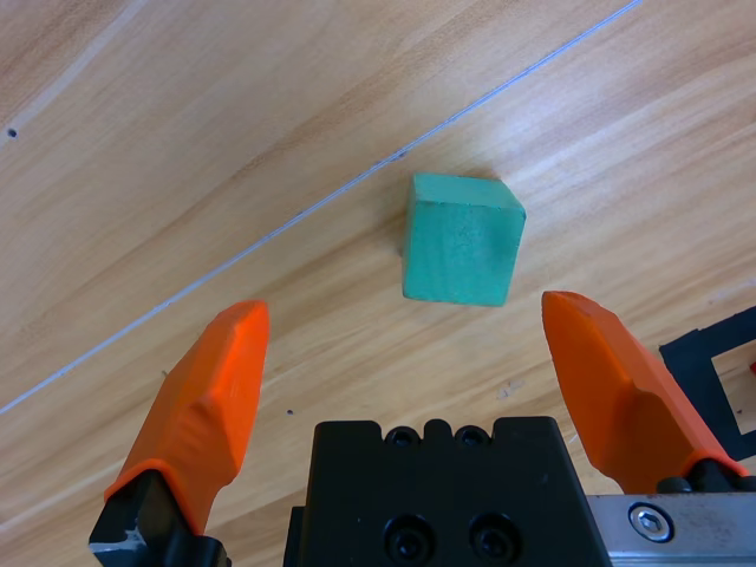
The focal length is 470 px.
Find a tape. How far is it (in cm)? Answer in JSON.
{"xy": [709, 354], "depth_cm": 23.7}
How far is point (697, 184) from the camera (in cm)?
19.8
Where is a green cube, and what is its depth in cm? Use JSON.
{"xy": [461, 238], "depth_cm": 17.0}
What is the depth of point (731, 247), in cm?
21.0
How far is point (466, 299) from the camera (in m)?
0.181
